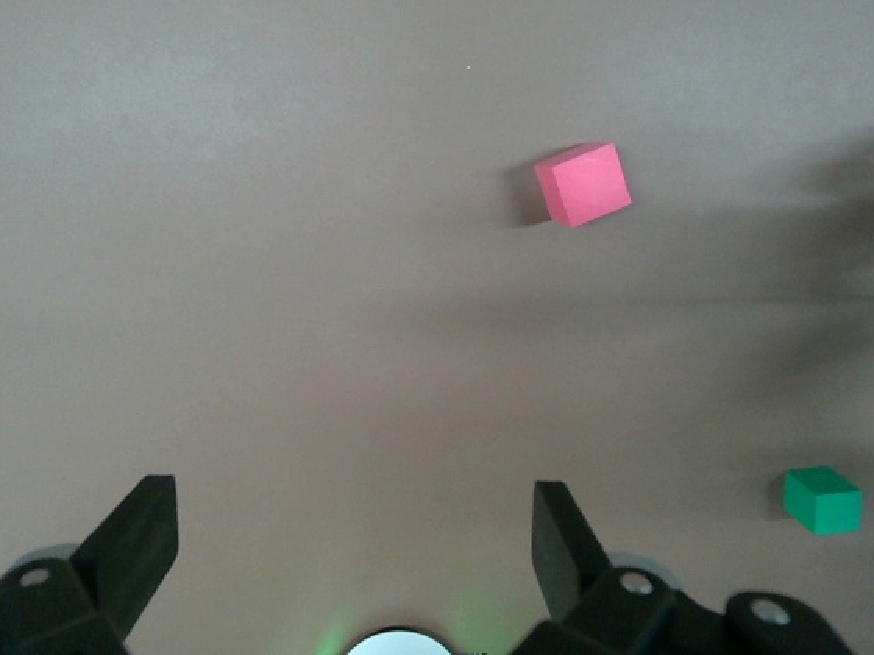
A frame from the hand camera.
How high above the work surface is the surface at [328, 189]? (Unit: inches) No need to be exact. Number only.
0
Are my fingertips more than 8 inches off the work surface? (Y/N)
Y
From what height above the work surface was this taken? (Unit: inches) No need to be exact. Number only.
24
